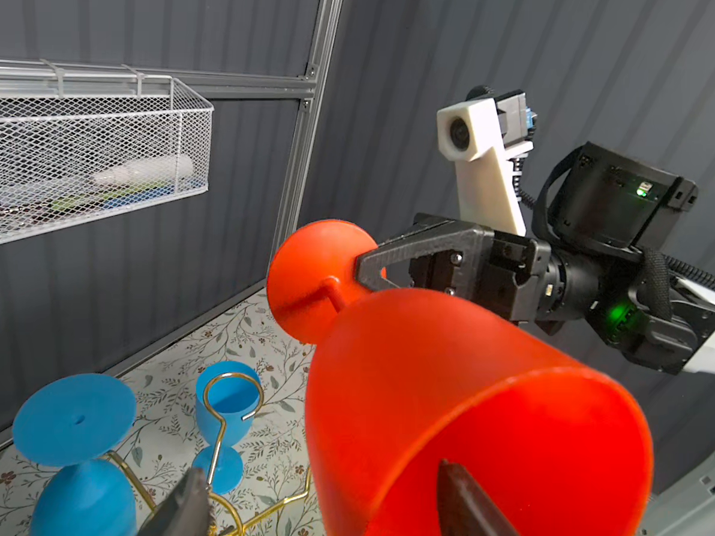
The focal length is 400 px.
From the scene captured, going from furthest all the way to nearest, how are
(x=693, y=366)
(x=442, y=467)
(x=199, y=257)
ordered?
1. (x=199, y=257)
2. (x=693, y=366)
3. (x=442, y=467)

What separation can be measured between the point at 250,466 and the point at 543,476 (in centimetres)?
58.1

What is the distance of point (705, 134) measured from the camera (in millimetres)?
616

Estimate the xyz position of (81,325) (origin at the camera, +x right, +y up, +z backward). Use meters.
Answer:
(-0.439, -0.085, -0.605)

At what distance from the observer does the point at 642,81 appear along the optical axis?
0.626 metres

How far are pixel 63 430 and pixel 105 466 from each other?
0.237 ft

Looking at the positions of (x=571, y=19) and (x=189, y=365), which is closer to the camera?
(x=571, y=19)

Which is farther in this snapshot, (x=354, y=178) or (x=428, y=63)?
(x=354, y=178)

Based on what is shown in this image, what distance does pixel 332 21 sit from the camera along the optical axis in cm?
78.9

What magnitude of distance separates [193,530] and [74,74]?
0.506 metres

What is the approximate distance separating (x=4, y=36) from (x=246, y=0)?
0.353 m

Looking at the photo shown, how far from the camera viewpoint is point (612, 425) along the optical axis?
0.107 meters

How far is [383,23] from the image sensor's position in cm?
76.0

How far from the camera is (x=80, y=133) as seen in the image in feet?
1.188

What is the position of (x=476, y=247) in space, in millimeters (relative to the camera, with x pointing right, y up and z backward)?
(73, 12, -260)

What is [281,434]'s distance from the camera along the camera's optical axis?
0.675 metres

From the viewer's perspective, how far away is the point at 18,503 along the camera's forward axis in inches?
18.79

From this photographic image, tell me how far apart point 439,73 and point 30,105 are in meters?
0.628

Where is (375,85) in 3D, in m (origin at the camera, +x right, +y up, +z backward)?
(0.032, 0.342, -0.804)

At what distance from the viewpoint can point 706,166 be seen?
2.057ft

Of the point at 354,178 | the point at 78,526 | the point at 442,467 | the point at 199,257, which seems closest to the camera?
the point at 442,467

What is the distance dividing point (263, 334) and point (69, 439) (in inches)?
23.16

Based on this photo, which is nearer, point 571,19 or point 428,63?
point 571,19
